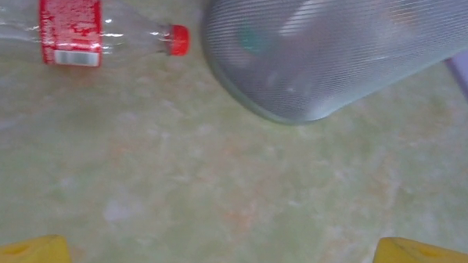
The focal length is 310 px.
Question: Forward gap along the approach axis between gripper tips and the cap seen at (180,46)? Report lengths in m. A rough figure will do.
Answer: 0.24

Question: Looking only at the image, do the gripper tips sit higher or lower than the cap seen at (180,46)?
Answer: lower

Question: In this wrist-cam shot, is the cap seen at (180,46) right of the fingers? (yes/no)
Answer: no

